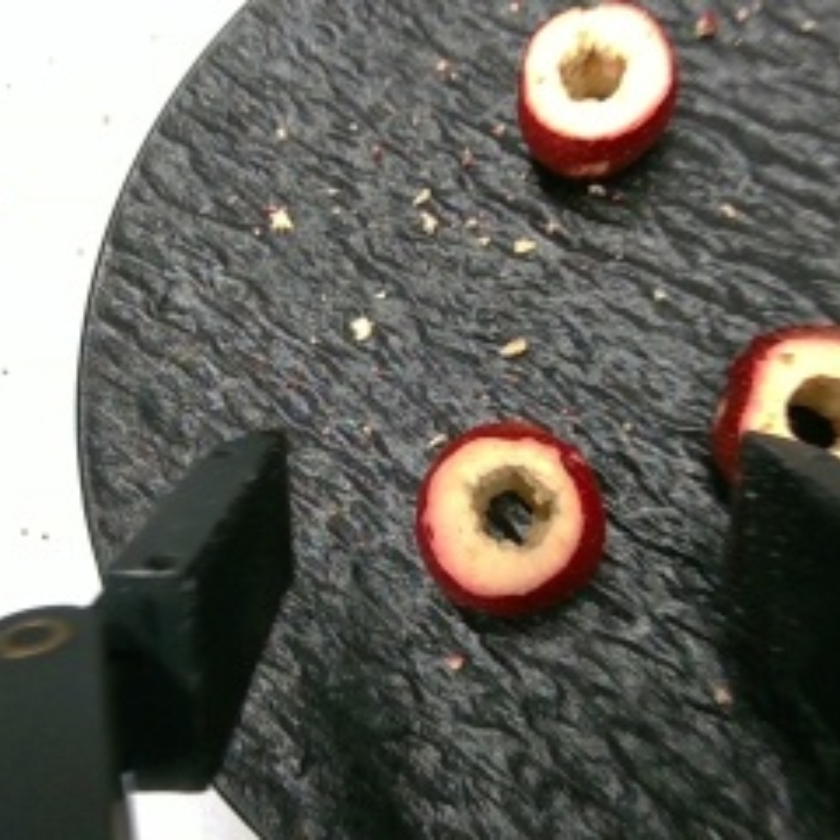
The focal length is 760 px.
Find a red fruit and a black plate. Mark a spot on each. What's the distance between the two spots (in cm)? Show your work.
Red fruit: at (509, 568), depth ≈ 11.5 cm
Black plate: at (344, 106), depth ≈ 15.8 cm
Difference in the image plane ≈ 9.3 cm
Depth difference = 15.8 − 11.5 = 4.3 cm
Total distance = √(difference in the image plane² + depth difference²) = √(9.3² + 4.3²) = 10.2 cm
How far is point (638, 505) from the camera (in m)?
0.13
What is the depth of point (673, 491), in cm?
13.1
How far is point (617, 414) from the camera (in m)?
0.14
